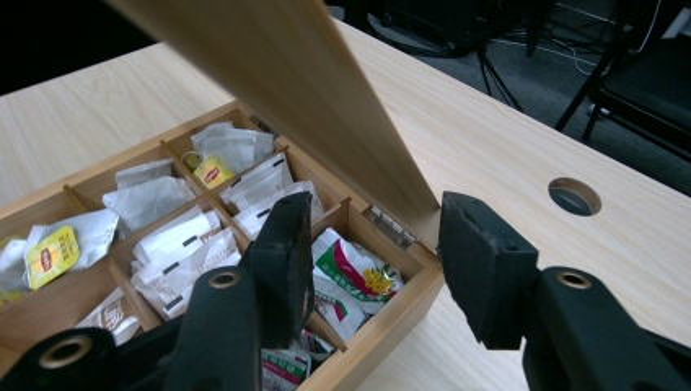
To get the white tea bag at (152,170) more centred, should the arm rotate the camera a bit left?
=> yes
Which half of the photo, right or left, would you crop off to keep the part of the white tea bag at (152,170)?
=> right
